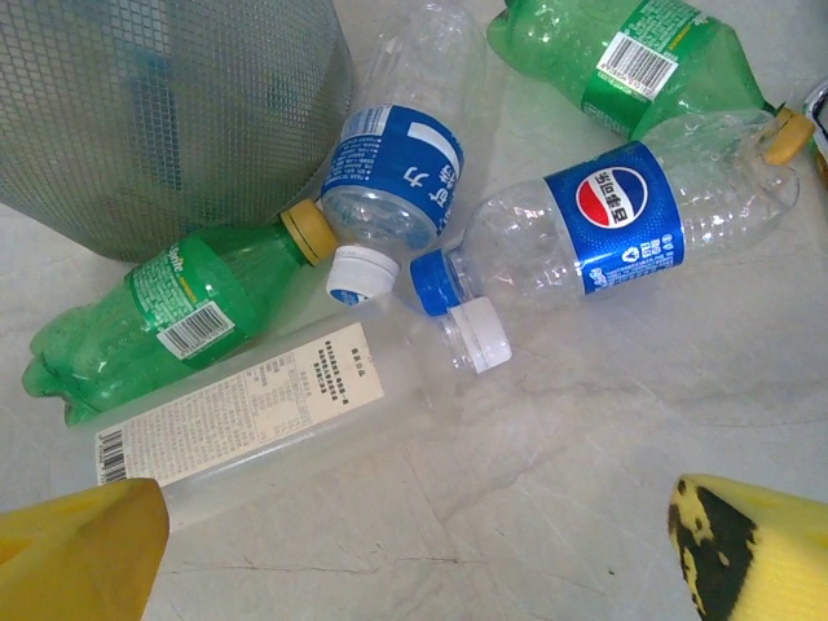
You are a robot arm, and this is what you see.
Operator: To bring the green bottle seen at <185, 309> toward the blue cap seen at <432, 274>, should the gripper drag it leftward in the image?
Robot: no
Operator: Wiping the photo from its right edge toward its left edge, which gets reached sooner, the blue cap seen at <432, 274> or the green bottle seen at <185, 309>?
Robot: the blue cap
